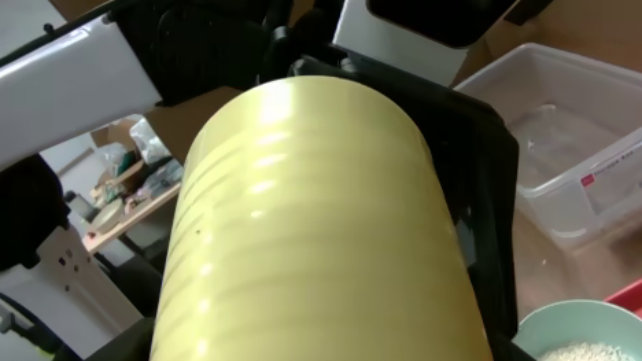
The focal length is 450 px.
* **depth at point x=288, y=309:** 6.4 cm.
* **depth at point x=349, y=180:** 7.9 cm.
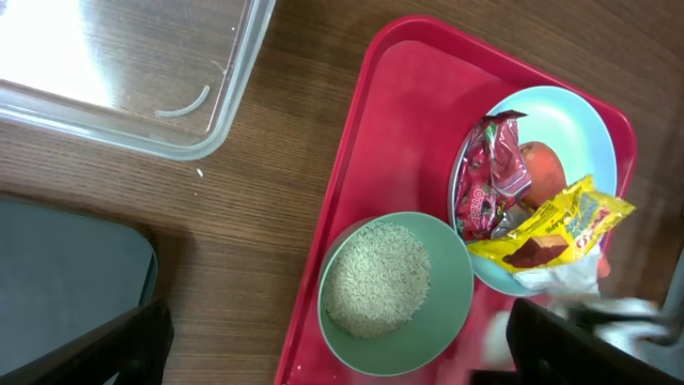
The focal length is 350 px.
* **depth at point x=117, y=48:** 21.3 cm.
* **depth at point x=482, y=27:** 29.1 cm.
